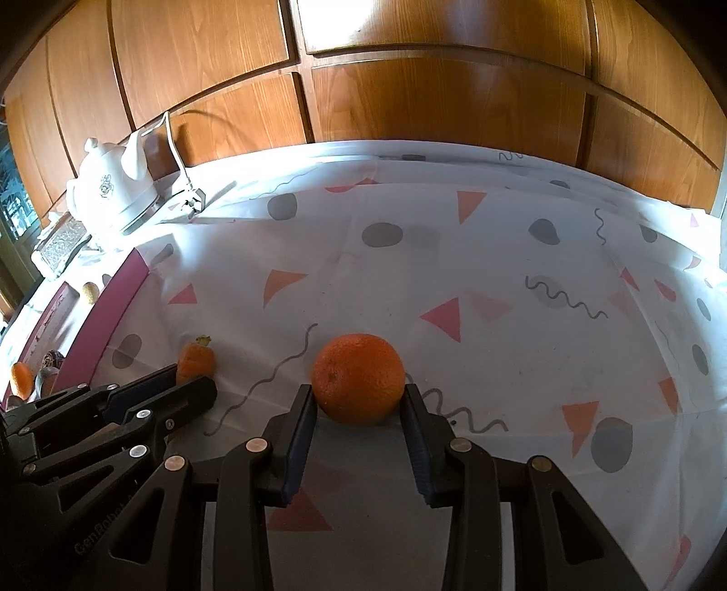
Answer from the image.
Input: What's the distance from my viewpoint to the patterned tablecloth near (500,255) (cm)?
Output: 17.9
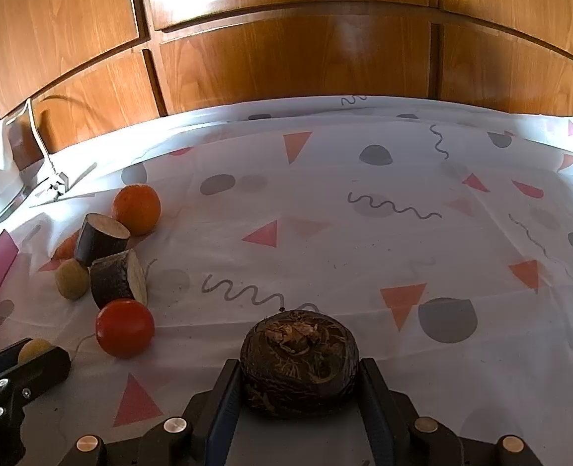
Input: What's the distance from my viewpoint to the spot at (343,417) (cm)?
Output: 9.7
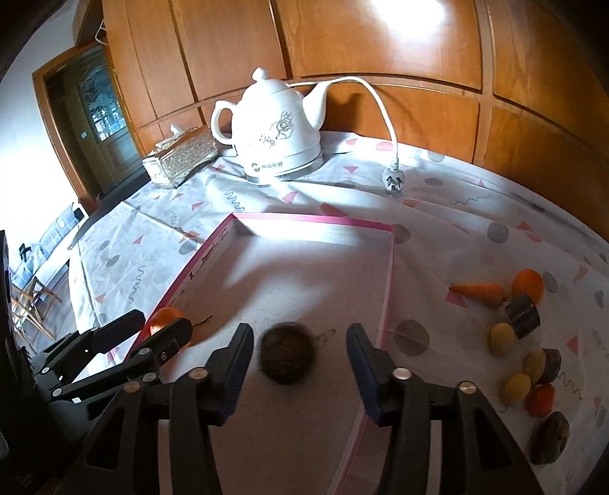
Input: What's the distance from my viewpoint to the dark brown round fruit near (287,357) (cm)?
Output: 14.7
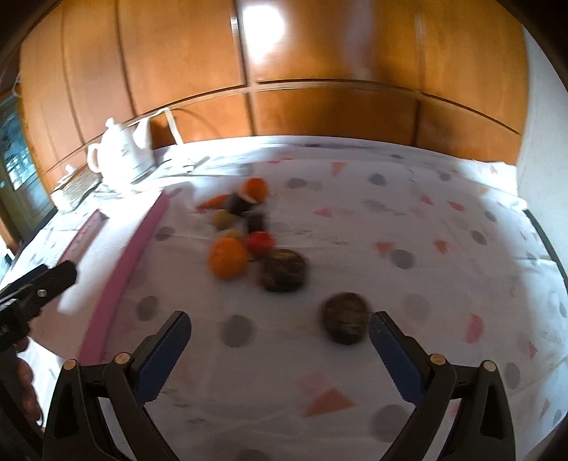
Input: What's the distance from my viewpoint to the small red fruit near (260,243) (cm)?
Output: 22.7
